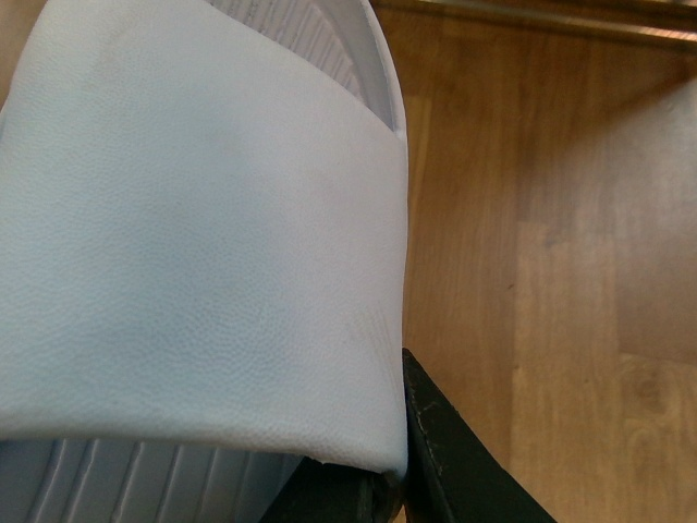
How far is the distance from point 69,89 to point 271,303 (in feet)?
0.145

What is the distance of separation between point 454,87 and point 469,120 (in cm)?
5.0

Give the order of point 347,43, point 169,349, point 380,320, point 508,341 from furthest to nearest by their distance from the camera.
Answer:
point 508,341 > point 347,43 > point 380,320 > point 169,349

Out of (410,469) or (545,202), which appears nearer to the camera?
(410,469)

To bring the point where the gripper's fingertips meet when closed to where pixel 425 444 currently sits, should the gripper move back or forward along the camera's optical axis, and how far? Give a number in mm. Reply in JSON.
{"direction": "back", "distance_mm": 33}

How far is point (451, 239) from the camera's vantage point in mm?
445

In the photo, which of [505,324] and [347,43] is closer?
[347,43]

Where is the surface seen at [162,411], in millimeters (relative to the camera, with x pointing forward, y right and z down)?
(53, -23, 18)

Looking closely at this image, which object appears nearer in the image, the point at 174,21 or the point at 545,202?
the point at 174,21

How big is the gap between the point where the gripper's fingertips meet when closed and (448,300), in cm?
33.0

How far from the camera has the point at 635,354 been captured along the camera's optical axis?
40.9 centimetres

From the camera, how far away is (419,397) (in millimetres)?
76

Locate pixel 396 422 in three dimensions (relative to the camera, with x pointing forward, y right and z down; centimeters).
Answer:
(7.1, 0.8, 2.6)

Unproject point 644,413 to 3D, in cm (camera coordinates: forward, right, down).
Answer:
(38.8, 26.7, 13.3)

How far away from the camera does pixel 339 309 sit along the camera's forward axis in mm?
67

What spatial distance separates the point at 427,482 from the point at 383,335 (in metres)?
0.024

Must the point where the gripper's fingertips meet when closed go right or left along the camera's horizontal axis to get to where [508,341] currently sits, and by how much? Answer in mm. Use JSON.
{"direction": "right", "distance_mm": 141}

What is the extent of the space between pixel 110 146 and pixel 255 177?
2.1 centimetres

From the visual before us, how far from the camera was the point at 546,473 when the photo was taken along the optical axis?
36.2cm

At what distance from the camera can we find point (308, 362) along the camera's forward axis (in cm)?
6.1

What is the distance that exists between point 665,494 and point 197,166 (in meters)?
0.465

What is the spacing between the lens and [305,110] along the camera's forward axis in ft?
0.254

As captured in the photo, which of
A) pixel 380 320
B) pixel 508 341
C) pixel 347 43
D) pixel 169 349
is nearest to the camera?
pixel 169 349

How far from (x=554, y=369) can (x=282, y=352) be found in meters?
0.401

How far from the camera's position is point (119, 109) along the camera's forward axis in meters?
0.064

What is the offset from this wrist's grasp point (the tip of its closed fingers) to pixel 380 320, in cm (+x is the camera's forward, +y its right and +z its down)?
(-2.5, -0.2, -1.3)

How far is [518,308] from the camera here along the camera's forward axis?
41.9 centimetres
